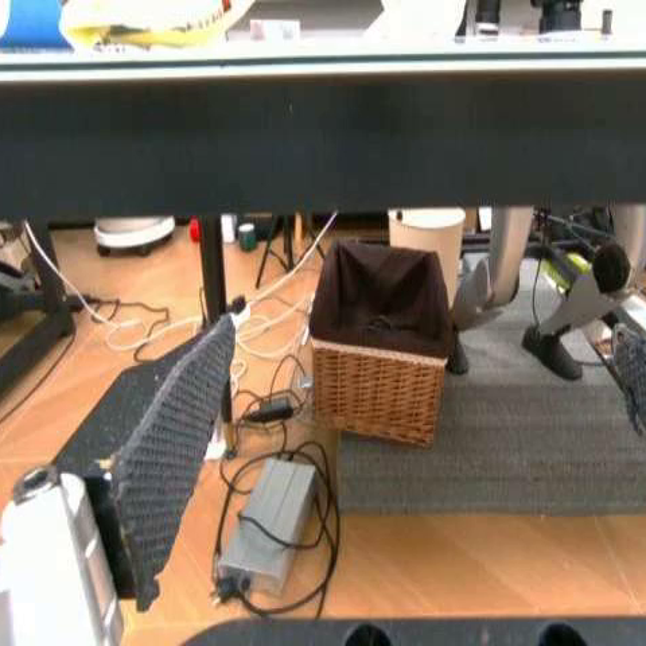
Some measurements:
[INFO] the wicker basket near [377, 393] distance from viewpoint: 39 inches
